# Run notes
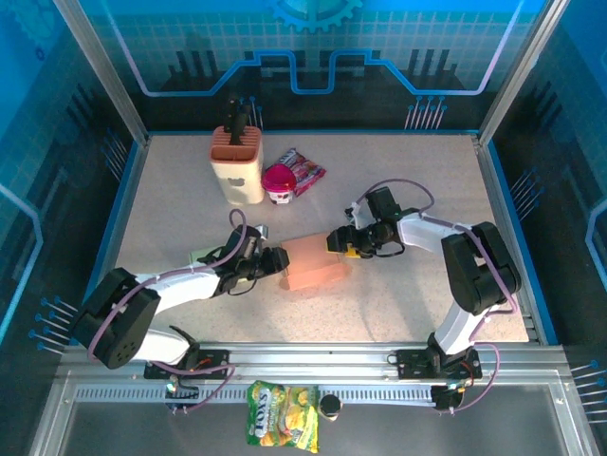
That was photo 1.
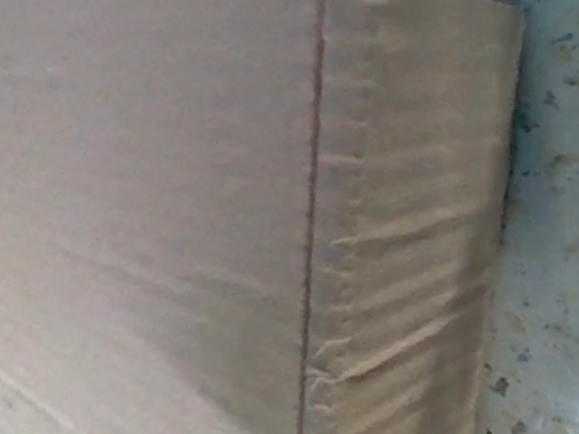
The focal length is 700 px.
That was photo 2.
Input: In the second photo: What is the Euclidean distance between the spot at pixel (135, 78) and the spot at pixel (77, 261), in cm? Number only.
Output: 3.7
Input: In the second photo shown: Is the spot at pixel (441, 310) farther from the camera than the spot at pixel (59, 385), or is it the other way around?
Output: spot at pixel (59, 385)
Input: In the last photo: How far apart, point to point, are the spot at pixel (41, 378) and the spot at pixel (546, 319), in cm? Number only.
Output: 9.5
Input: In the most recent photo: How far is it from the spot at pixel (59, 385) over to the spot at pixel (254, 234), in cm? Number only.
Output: 6.6
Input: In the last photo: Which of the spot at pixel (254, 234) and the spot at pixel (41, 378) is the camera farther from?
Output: spot at pixel (41, 378)
